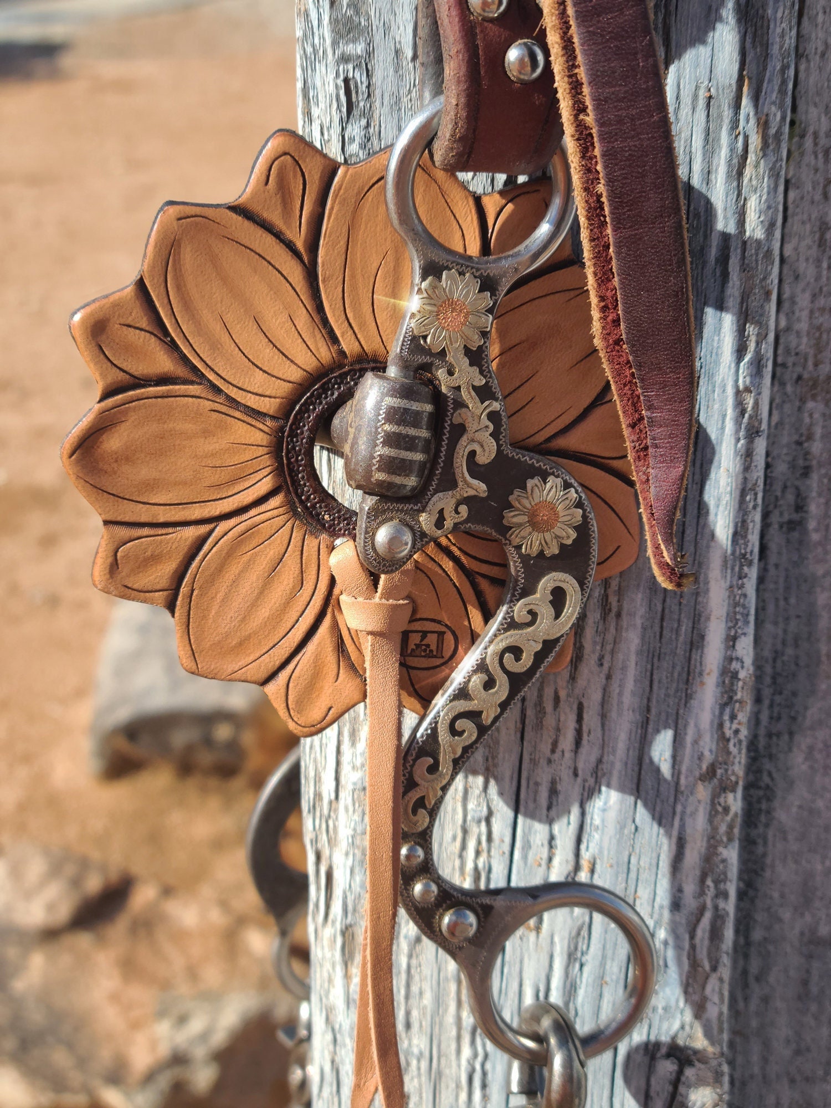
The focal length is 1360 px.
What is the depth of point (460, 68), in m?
0.280
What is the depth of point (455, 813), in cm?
37.0
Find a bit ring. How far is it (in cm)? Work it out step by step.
Position in the image: (521, 914)
Opposite edges: (467, 985), (653, 945)
Span in the image = sqrt((653 - 467)^2 + (985 - 945)^2) = 190 px
True span ≈ 4.6 cm
Distance = focal length * true span / span in the image = 1360 * 4.6 / 190 = 32.9 cm
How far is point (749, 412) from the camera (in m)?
0.329
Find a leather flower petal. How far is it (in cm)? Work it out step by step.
Position in the image: (172, 455)
Opposite edges: (63, 455), (276, 455)
Span in the image = 276 - 63 = 213 px
True span ≈ 4.8 cm
Distance = focal length * true span / span in the image = 1360 * 4.8 / 213 = 30.6 cm
